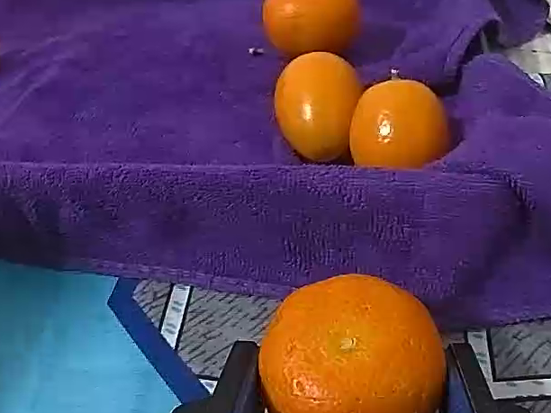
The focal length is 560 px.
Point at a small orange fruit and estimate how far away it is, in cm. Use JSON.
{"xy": [308, 12], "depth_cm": 21.5}
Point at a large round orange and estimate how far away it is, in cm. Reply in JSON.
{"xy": [353, 357], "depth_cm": 10.1}
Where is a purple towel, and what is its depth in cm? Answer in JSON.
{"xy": [118, 142], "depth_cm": 20.2}
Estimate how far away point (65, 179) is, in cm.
14.0
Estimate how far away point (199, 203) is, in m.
0.14
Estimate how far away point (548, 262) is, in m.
0.14
